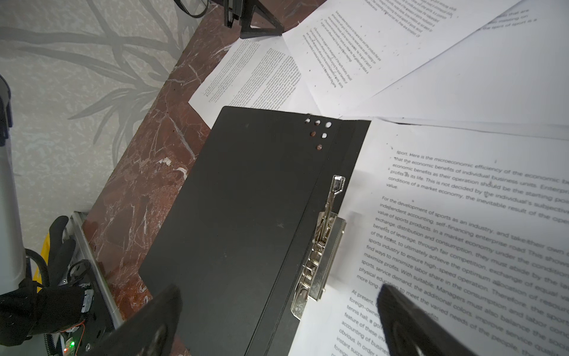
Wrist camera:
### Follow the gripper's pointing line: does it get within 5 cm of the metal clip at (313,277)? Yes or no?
No

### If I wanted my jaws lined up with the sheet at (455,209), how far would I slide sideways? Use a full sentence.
Compared with the fingertips, the sheet at (455,209) sits off to the side by 14.4 cm to the right.

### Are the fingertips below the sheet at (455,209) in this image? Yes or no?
Yes.

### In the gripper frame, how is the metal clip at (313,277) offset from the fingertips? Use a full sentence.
You'd move 3.3 cm to the right, 6.3 cm down and 5.9 cm forward.

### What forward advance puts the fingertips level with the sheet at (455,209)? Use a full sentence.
The axial distance from the jaws to the sheet at (455,209) is 7.0 cm.

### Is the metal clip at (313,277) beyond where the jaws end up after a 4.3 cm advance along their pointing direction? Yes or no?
Yes

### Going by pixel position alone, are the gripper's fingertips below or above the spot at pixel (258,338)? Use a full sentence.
In the picture, the gripper's fingertips are above the spot at pixel (258,338).

